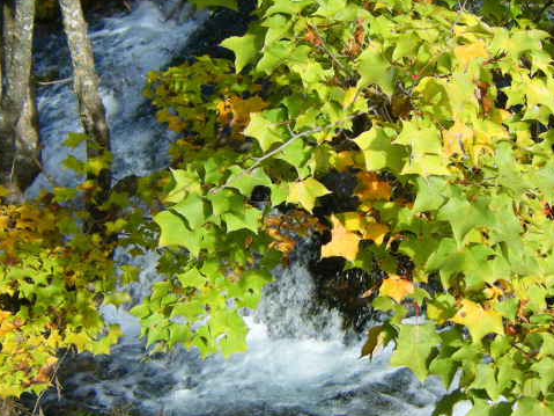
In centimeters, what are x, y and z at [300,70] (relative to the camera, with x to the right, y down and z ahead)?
(6, -35, 152)

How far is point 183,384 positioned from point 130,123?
10.1 feet

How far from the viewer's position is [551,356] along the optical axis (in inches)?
58.1

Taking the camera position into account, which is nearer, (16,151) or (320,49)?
(320,49)

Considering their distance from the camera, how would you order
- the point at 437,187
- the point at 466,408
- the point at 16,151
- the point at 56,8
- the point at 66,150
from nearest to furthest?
1. the point at 437,187
2. the point at 16,151
3. the point at 466,408
4. the point at 66,150
5. the point at 56,8

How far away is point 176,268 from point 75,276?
1.27 metres

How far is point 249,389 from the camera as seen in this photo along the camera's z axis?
4.98 metres

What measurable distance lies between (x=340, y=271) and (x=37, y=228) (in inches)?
117

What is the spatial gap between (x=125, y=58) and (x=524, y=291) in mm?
6500

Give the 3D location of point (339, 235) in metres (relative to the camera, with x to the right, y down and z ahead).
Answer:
(0.17, 0.08, 1.63)

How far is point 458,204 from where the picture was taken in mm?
1289

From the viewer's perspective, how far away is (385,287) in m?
1.62

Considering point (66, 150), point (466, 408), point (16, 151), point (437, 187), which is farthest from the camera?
point (66, 150)

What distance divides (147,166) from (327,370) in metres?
2.85

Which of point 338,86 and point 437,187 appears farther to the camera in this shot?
point 338,86

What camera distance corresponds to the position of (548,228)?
140 centimetres

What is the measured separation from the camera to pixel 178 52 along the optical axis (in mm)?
7204

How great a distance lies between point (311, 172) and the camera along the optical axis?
1.58 metres

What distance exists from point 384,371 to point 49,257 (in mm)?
3139

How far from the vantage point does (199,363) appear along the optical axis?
531 centimetres

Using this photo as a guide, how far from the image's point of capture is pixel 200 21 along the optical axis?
24.2 feet

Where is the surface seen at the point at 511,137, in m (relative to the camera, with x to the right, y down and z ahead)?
(0.72, -0.22, 1.80)

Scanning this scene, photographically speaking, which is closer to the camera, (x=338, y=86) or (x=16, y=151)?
(x=338, y=86)
